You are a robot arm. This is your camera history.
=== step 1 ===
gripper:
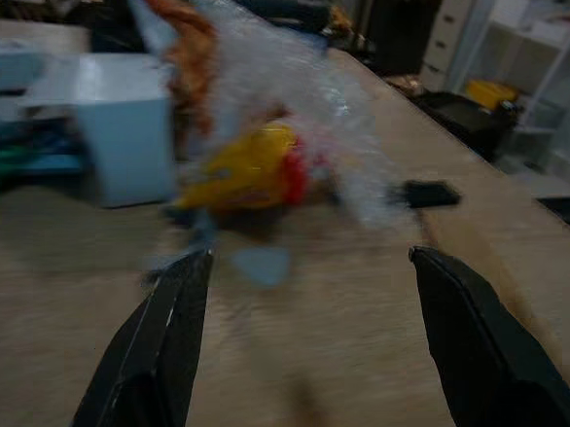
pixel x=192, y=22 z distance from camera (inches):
10.5
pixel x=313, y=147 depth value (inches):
8.1
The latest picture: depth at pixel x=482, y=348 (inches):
2.9
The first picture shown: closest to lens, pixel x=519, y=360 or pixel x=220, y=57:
pixel x=519, y=360
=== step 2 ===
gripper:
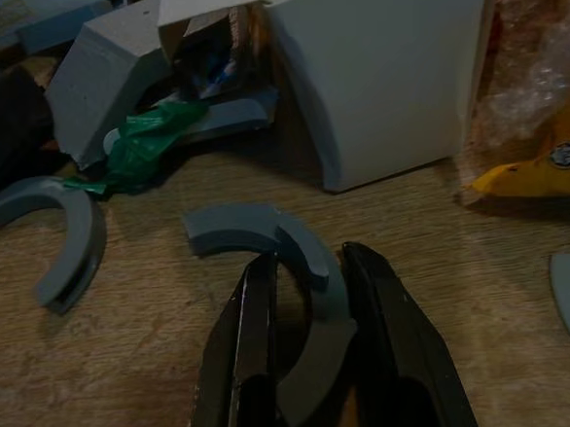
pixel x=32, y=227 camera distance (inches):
5.7
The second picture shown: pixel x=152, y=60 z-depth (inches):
5.1
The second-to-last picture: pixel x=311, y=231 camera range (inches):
8.4
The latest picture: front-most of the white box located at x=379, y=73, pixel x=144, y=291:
white box located at x=379, y=73
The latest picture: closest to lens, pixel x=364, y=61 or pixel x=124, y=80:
pixel x=364, y=61
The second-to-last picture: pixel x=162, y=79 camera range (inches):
8.7
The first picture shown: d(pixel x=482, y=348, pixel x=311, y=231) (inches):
5.7
